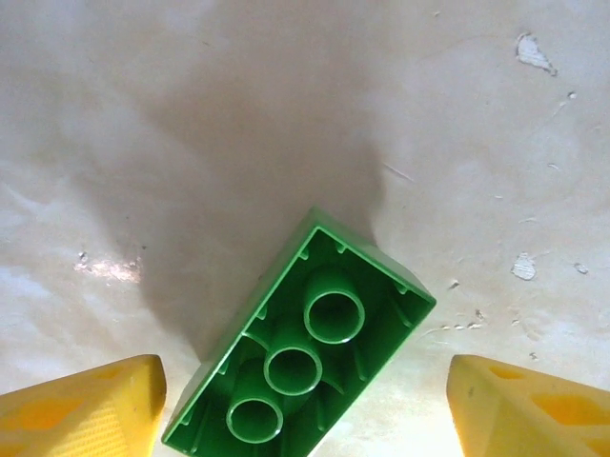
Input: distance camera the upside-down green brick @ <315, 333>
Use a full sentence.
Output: Seen from the camera, the upside-down green brick @ <315, 333> lies at a depth of 8.1cm.
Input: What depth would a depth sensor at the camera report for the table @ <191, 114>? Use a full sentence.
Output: The range from the camera to the table @ <191, 114> is 9.1cm.
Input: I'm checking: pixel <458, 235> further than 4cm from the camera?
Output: Yes.
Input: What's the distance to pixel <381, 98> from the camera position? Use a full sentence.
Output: The picture puts pixel <381, 98> at a depth of 9.1cm.
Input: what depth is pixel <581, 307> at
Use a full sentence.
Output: The z-distance from the camera to pixel <581, 307> is 10.6cm.
